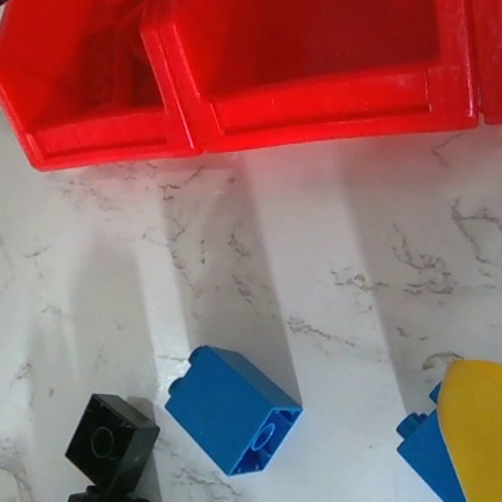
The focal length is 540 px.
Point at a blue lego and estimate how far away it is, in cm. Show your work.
Location: (225, 402)
Edges: (186, 373), (275, 450)
Size in pixels = √((275 - 186)² + (450 - 373)²) = 118 px
Actual size ≈ 4.9 cm
Depth = focal length × actual size / size in pixels = 540 × 4.9 / 118 = 22.4 cm
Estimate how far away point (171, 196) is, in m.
0.302
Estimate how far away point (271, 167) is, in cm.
27.4
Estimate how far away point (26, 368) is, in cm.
31.6
